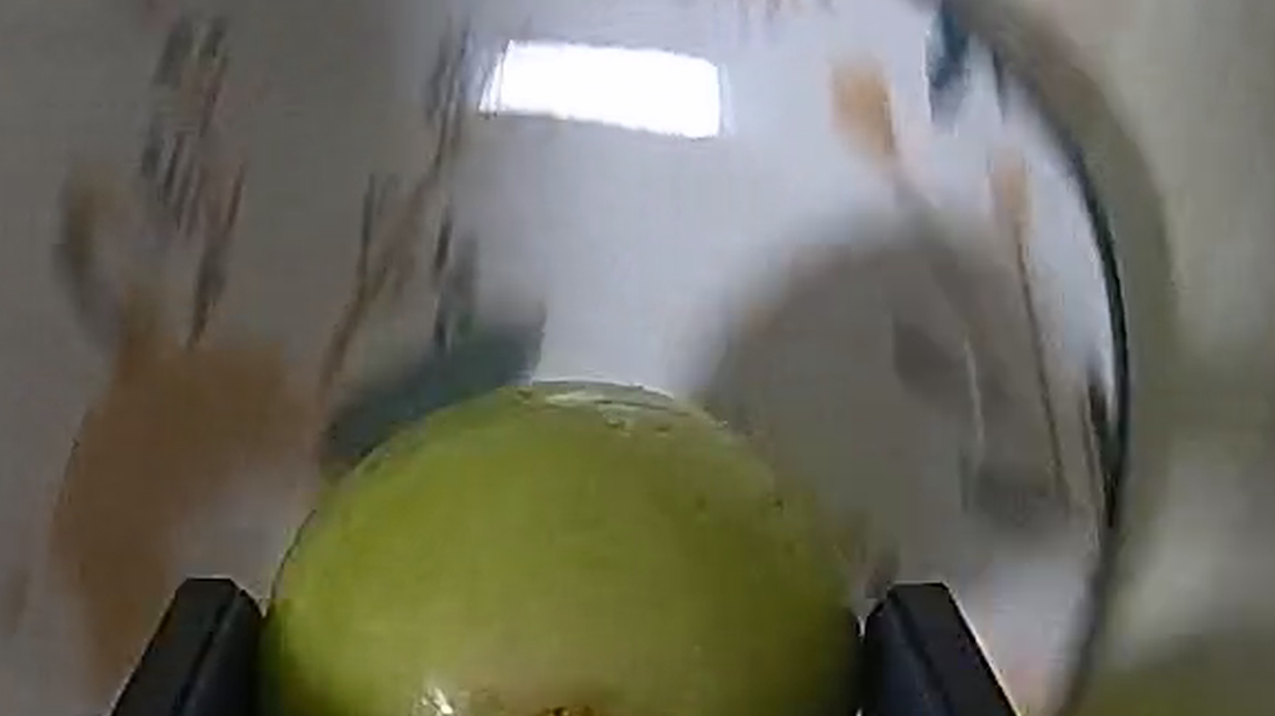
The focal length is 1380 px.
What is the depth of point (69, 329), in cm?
22.7
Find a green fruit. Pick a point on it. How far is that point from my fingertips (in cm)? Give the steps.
Where the fingertips would meet: pixel (570, 640), depth ≈ 12.9 cm
Green fruit: pixel (562, 659), depth ≈ 9.8 cm
Forward = object depth - fingertip depth = 9.8 - 12.9 = -3.1 cm
Right of the fingertips ≈ -0.1 cm
Down from the fingertips ≈ -0.7 cm
Total distance = sqrt(forward^2 + right^2 + down^2) = sqrt((-3.1)^2 + (-0.1)^2 + (-0.7)^2) = 3.2 cm
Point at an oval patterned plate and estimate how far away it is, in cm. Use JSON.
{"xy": [43, 229], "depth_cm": 23.1}
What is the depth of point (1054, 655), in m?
0.163
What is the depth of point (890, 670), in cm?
10.7
